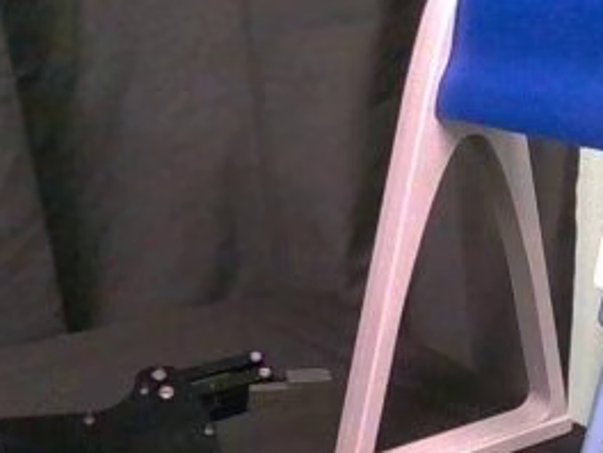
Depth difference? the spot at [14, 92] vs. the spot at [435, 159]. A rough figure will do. 0.23 m
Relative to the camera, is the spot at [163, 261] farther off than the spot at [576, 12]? yep
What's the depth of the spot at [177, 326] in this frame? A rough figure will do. 0.74 m
